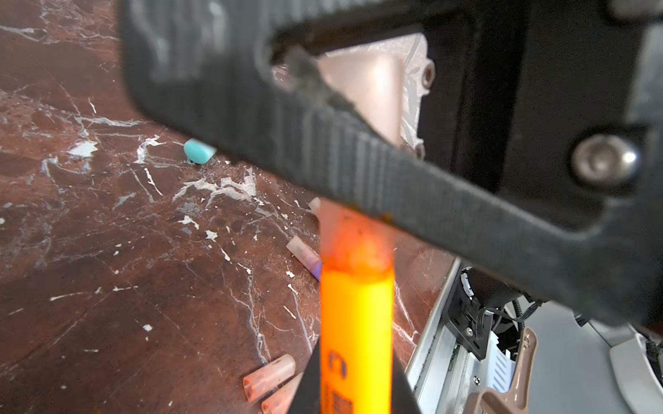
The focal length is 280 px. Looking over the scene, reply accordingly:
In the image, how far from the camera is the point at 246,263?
0.889ft

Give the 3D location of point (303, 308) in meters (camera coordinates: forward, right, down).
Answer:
(0.274, -0.026, 0.090)

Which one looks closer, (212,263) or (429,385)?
(212,263)

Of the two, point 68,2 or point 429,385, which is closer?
point 429,385

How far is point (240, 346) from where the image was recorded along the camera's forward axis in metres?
0.230

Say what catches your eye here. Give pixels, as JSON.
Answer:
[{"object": "pale pen cap", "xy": [355, 237]}, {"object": "orange pen", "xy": [355, 332]}]

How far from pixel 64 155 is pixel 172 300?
0.146 metres

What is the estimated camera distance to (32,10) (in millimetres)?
312

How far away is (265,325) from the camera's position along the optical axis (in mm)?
248

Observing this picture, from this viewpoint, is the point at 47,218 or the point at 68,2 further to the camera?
the point at 68,2

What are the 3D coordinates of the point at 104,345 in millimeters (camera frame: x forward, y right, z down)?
(193, -142, 81)

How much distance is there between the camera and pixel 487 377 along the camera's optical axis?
33.8 cm

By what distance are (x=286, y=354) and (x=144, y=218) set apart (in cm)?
15.9

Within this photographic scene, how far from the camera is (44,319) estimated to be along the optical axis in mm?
187

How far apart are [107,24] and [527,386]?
24.71 inches

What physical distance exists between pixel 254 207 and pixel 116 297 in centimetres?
13.5

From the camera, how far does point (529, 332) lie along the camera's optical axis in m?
0.329

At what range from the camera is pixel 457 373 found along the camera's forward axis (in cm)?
32.0
